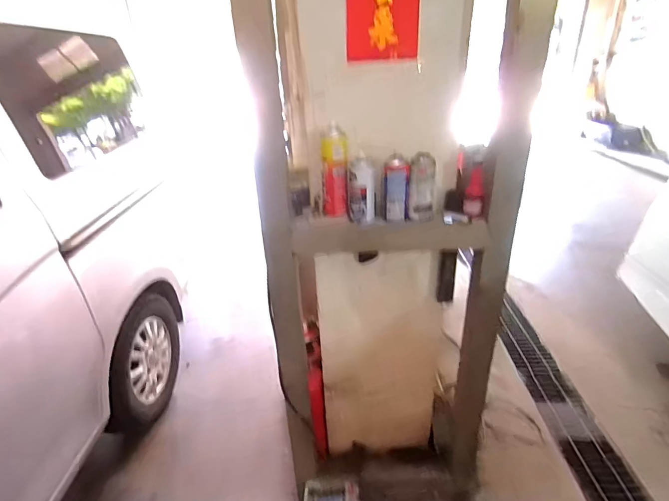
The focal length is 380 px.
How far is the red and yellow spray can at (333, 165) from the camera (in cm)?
100.4
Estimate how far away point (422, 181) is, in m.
0.98
